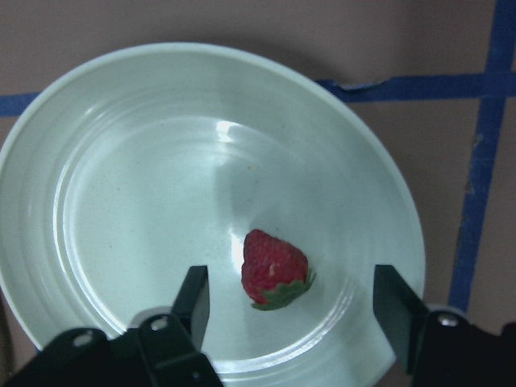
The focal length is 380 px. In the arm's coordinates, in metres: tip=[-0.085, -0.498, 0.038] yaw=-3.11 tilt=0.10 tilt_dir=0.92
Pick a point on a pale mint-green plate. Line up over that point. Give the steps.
Pale mint-green plate: pixel (142, 165)
Where the gripper would land: (292, 267)
Offset right in the image ≈ -0.070 m
Offset up in the image ≈ 0.045 m
Image right, in the arm's axes = (cos(yaw), sin(yaw)) = (cos(-3.11), sin(-3.11)) = (-1.000, -0.032)
Image up, in the arm's axes = (-sin(yaw), cos(yaw)) = (0.032, -1.000)
Move = offset right · image right + offset up · image up = -0.070 · (-1.000, -0.032) + 0.045 · (0.032, -1.000) = (0.071, -0.043) m
Goal = tip + move = (-0.085, -0.498) + (0.071, -0.043) = (-0.014, -0.541) m
Length of the move = √(0.071² + (-0.043)²) = 0.083 m
Lined up already (within 0.02 m)? 0.083 ≥ 0.02, so no
